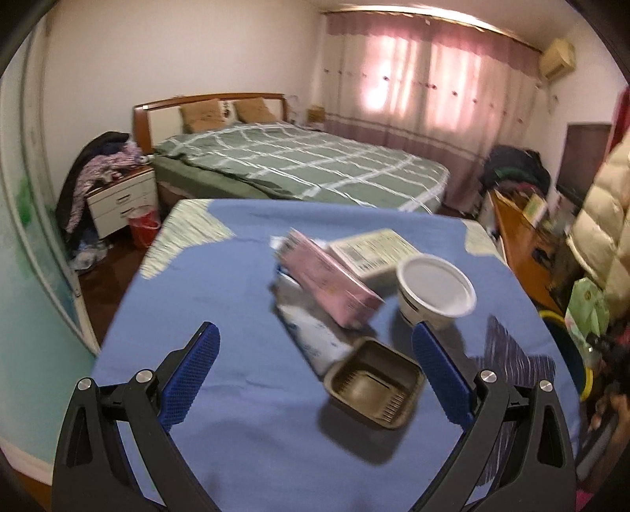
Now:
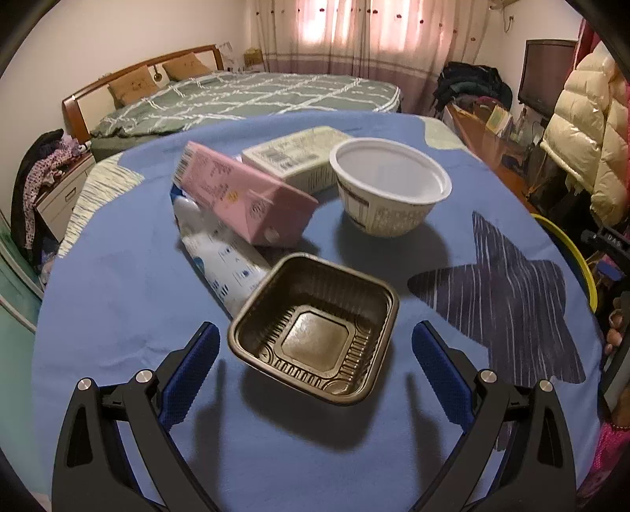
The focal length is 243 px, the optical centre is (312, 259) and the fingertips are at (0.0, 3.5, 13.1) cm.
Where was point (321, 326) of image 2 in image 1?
[374, 386]
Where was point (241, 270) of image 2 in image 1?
[330, 342]
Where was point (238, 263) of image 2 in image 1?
[328, 336]
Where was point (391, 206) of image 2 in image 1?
[433, 315]
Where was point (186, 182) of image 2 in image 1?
[290, 264]
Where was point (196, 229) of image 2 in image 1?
[293, 301]
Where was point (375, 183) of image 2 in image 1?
[424, 296]
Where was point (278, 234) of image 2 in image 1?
[360, 324]
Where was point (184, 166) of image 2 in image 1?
[289, 249]
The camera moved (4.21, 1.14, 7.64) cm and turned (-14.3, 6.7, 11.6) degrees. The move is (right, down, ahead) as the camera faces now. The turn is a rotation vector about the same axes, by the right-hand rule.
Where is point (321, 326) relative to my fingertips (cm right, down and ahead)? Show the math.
In image 1: (374, 386)
Lens distortion: too large to triangulate
Depth by eye ~ 13.2 cm
Right of the camera ~ 0.5 cm
Down from the camera ~ 3.8 cm
From the fingertips = (right, down, depth) - fingertips = (0.5, 3.8, 13.2) - (0.0, 3.5, 13.1) = (0.5, 0.3, 0.1) cm
Would closing now pinch that exact spot? yes
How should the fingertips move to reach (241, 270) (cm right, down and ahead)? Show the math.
In image 1: (330, 342)
Lens distortion: small
Without the rotation = (330, 342) rotated by (14.3, -6.7, -11.6) degrees = (311, 276)
Disparity in x = 311 - 241 = 70 px
Pixels from centre = 311 - 312 = -1 px
Depth = (focal length * move right - pixels from centre * move ahead) / disparity = (243 * 4.21 - (-1) * 7.64) / 70 = (1023.03 - (-7.64)) / 70 = 1030.67 / 70 = 14.7 cm
Right of the camera ~ -4.5 cm
Down from the camera ~ 0.7 cm
From the fingertips = (right, down, depth) - fingertips = (-4.5, 0.7, 14.7) - (0.0, 3.5, 13.1) = (-4.5, -2.8, 1.6) cm
Would closing now pinch that exact spot? no
